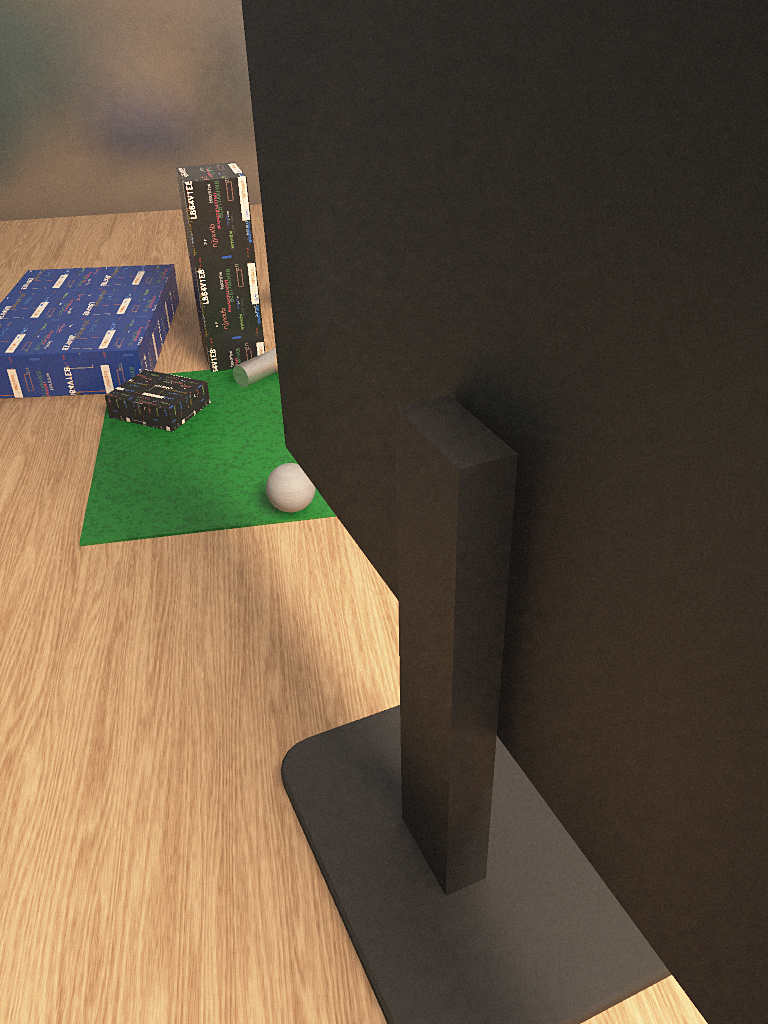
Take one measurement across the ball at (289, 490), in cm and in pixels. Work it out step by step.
Real size ≈ 4.3 cm
Endpoints: (274, 469), (303, 508)
Size in the image = sqrt((303 - 274)^2 + (508 - 469)^2) = 49 px
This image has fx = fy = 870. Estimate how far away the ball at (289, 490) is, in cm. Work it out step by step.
Distance from the camera = focal length * real size / size in the image = 870 * 4.3 / 49 = 76.3 cm
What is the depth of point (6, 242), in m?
1.50
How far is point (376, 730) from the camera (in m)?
0.56
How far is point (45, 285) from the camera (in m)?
1.15
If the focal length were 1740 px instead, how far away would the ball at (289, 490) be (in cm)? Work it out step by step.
Distance from the camera = focal length * real size / size in the image = 1740 * 4.3 / 49 = 152.7 cm
